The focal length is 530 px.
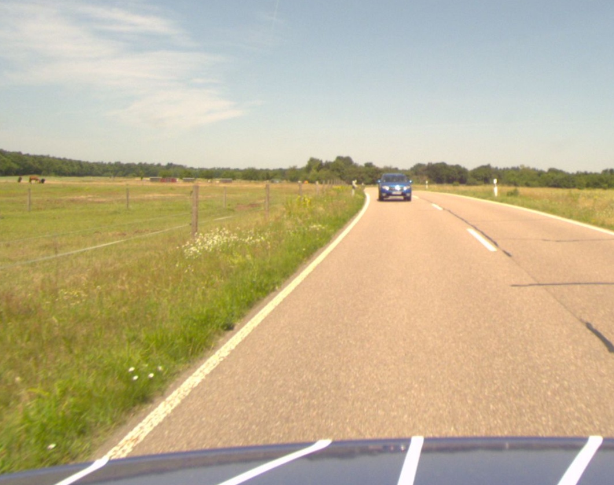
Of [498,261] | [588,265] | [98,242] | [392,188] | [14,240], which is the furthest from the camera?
[392,188]

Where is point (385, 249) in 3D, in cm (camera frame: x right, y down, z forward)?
(174, 15, 1123)

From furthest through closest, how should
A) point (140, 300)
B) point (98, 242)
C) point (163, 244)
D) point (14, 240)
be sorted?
point (14, 240)
point (98, 242)
point (163, 244)
point (140, 300)

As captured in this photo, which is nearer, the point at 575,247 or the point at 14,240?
the point at 575,247

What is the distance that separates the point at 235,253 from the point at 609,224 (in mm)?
9596

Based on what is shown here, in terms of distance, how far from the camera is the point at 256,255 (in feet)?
33.3

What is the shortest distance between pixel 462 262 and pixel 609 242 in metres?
4.14

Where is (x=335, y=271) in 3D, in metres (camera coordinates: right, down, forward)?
(0.57, 0.48, 9.17)

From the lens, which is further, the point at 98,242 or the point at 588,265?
the point at 98,242

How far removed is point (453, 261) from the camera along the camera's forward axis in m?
9.45

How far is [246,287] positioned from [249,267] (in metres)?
1.13

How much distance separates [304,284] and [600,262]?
5.09 metres

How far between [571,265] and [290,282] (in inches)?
183

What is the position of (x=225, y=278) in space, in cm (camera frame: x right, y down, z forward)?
(-108, 50, 831)

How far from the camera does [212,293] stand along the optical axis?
7.38m

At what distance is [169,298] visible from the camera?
712 cm

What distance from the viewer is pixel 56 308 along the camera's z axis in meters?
7.28

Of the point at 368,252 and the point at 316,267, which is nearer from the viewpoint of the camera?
the point at 316,267

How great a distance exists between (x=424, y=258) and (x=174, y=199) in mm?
36919

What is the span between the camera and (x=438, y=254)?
10077 millimetres

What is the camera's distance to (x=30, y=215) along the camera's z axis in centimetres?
3232

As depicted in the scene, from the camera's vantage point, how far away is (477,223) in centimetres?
1592

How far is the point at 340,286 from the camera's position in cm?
790
